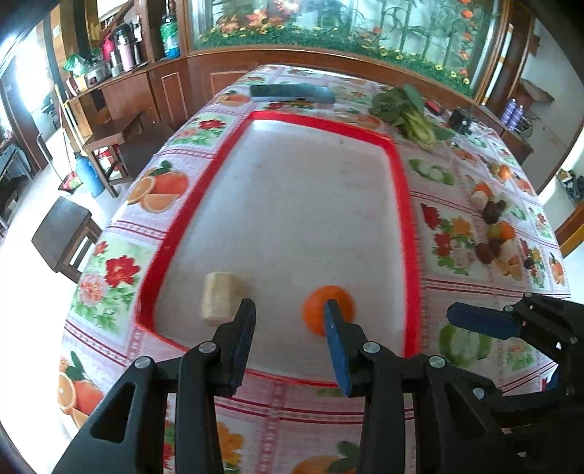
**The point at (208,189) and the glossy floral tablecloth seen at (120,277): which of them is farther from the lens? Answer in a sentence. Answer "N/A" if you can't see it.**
The point at (208,189) is further away.

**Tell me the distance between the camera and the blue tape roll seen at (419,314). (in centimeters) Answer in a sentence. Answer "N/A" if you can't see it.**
N/A

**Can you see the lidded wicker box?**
No

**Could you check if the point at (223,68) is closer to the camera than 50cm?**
No

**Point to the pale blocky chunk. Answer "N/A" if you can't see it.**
(219,297)

